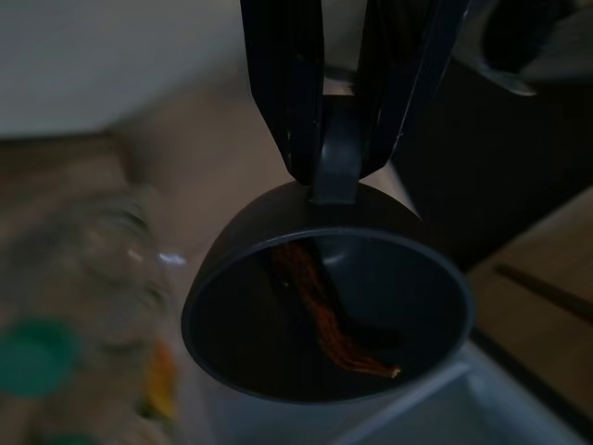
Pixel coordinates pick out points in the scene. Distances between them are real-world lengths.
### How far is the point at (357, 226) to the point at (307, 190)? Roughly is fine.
It comes to 20 millimetres.

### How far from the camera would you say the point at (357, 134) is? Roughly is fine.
The point at (357, 134) sits about 77 millimetres away.

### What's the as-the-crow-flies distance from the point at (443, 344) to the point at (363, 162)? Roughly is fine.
Just about 85 millimetres.

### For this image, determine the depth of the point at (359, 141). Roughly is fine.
Approximately 78 millimetres.

